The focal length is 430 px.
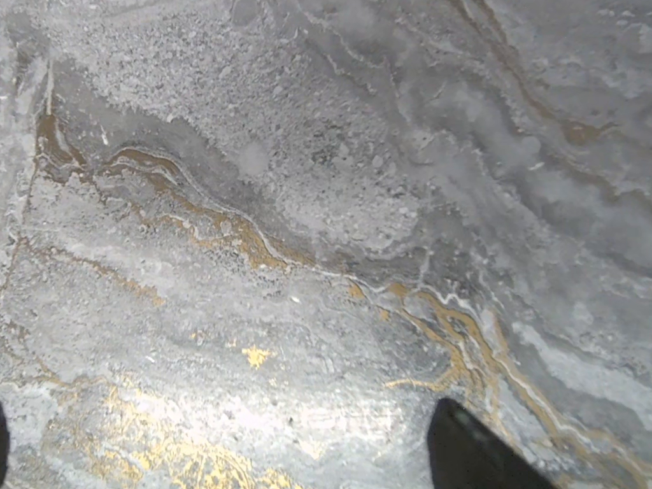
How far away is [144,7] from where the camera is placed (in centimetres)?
16.2

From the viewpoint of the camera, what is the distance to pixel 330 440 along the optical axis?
0.189 meters

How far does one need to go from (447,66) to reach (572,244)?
0.243ft

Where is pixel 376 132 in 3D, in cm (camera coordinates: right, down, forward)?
(1.8, -4.2, 17.2)

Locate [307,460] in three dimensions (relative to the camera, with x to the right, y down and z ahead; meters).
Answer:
(-0.010, 0.080, 0.190)

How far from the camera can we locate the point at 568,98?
173mm

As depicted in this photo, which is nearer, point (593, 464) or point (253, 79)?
point (253, 79)

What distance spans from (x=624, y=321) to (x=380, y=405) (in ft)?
0.291

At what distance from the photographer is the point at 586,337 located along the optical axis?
0.604ft

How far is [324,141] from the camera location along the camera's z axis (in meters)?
0.172

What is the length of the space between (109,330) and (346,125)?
0.432 feet

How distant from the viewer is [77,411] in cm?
18.6

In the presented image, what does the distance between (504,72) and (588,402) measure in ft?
0.374

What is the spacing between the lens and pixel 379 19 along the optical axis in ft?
0.546

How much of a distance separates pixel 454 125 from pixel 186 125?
105mm

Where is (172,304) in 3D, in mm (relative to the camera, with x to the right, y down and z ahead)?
(-67, 24, 180)

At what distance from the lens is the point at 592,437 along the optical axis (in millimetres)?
189

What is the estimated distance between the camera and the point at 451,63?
170 millimetres

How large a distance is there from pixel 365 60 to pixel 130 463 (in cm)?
19.0
